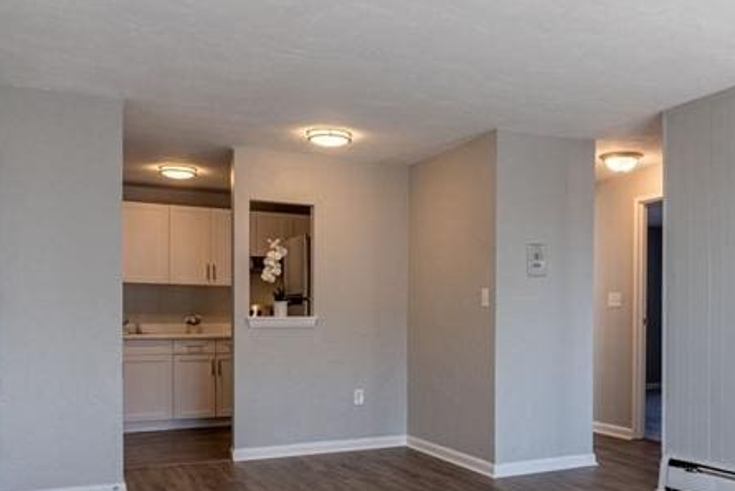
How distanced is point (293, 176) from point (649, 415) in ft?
14.8

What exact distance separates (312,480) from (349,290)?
185 centimetres

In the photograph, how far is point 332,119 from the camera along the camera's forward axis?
5447 millimetres

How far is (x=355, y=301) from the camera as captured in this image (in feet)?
22.0

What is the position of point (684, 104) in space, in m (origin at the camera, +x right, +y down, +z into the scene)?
(2.02, -0.88, 4.81)

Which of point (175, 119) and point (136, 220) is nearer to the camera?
point (175, 119)

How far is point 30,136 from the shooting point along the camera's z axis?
16.3 ft

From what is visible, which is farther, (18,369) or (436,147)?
(436,147)

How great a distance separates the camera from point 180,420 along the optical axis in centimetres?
806

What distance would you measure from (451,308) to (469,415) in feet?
2.88

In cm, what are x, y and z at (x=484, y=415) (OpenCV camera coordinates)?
(87, 126, 553)

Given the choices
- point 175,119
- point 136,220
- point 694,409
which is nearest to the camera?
point 694,409

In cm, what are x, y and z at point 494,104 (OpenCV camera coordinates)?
(83, -87, 497)

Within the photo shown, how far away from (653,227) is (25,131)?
664 centimetres

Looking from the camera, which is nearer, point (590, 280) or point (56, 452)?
point (56, 452)

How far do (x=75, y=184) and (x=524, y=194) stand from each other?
2.94 m

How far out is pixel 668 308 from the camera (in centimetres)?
482

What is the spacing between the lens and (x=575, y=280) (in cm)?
579

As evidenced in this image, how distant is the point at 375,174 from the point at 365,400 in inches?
76.7

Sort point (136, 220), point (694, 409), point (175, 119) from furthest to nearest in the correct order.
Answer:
point (136, 220), point (175, 119), point (694, 409)

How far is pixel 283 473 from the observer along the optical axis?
558 centimetres

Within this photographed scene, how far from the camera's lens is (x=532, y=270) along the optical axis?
5.62 m

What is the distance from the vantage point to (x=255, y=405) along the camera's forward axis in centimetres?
625
